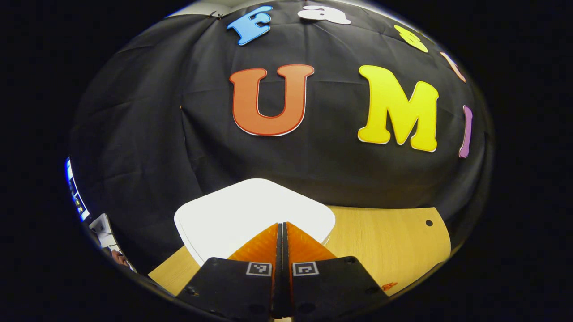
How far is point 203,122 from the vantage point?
1.577 ft

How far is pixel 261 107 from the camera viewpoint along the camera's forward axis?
42.0 centimetres

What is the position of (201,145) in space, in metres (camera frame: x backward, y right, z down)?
(-0.531, -0.360, -0.093)

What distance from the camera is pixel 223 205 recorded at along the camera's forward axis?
0.212 meters

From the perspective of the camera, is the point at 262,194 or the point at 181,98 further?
the point at 181,98

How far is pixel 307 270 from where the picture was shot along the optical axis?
0.191ft

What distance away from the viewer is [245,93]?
41.5 cm

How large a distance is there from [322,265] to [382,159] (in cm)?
42.5

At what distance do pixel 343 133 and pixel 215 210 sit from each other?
382mm

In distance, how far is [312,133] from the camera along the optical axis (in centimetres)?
40.9

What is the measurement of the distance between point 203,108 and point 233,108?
0.487 ft

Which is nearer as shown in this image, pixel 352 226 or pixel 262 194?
pixel 262 194

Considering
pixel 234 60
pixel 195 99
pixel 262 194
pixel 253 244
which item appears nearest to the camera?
pixel 253 244

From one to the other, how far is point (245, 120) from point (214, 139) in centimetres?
16.1

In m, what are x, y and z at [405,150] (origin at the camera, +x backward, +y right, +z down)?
(-0.331, 0.375, -0.051)

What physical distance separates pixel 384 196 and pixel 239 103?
2.148ft

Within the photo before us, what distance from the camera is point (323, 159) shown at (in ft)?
1.412

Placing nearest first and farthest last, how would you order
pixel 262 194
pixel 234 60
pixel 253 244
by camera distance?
1. pixel 253 244
2. pixel 262 194
3. pixel 234 60

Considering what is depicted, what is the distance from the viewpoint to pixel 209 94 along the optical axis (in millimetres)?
441

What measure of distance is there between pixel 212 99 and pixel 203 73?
0.179 metres

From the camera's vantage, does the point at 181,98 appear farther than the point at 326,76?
Yes

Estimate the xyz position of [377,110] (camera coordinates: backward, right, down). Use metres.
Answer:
(-0.320, 0.262, -0.173)

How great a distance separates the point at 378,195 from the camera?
44.9 centimetres
